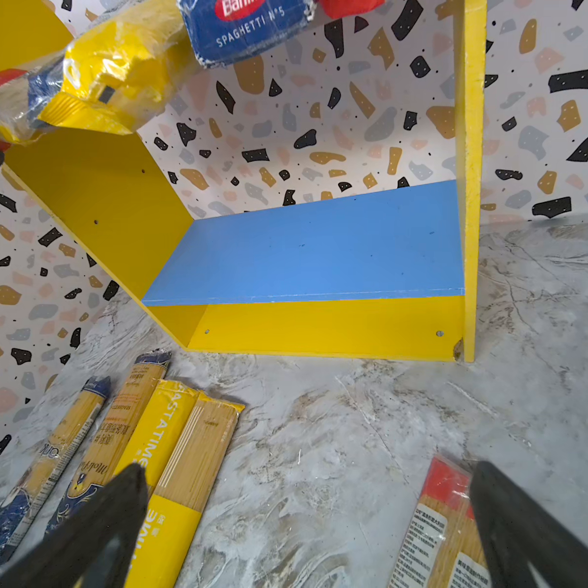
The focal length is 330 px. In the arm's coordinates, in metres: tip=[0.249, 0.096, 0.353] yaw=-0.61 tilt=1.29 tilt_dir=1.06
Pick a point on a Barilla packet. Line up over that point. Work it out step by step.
Barilla packet: at (233, 29)
Going straight down, the gripper lands: below the image
Offset right in the image ~ -0.011 m
Offset up in the image ~ 0.180 m
Image right, in the arm's axes = (cos(yaw), sin(yaw)) = (cos(-0.61), sin(-0.61)) = (0.820, -0.573)
Image up, in the arm's axes = (-sin(yaw), cos(yaw)) = (0.573, 0.820)
Move = offset right * image right + offset up * image up = -0.011 * (0.820, -0.573) + 0.180 * (0.573, 0.820) = (0.094, 0.154) m
Goal = tip + move = (0.249, 0.096) + (0.094, 0.154) = (0.343, 0.250) m
Length of the move = sqrt(0.094**2 + 0.154**2) = 0.180 m
Already lined up (within 0.02 m)? 0.180 >= 0.02, so no
